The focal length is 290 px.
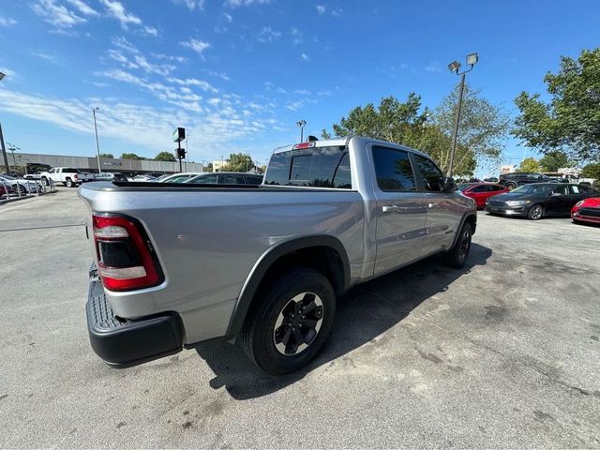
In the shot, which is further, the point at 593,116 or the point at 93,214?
the point at 593,116

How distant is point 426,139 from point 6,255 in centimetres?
3187

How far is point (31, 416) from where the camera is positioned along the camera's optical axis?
6.22 feet

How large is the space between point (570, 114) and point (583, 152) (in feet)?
11.0

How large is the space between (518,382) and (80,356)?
3644 millimetres

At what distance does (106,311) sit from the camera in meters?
1.78

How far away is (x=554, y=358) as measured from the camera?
8.41 ft

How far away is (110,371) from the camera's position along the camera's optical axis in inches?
93.0

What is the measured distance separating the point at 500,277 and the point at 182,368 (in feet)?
15.7

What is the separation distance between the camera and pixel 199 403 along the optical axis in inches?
80.8

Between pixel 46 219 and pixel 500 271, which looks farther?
pixel 46 219

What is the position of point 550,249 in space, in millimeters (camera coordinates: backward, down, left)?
(-6496, 558, -5634)

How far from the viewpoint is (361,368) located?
240 centimetres

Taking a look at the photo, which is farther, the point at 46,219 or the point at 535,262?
the point at 46,219

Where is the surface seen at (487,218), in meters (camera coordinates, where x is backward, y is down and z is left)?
(-11.49, -0.24, -7.47)

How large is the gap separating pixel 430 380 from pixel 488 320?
4.82 ft

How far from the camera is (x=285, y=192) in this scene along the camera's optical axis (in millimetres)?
2129

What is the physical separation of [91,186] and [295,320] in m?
1.79

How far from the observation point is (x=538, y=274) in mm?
4809

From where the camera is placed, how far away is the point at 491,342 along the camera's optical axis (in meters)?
2.80

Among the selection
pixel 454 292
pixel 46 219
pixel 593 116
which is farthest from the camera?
pixel 593 116

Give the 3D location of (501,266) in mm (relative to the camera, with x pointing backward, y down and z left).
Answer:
(-5188, 748, -3607)

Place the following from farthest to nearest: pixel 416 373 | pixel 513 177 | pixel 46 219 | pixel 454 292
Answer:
pixel 513 177, pixel 46 219, pixel 454 292, pixel 416 373
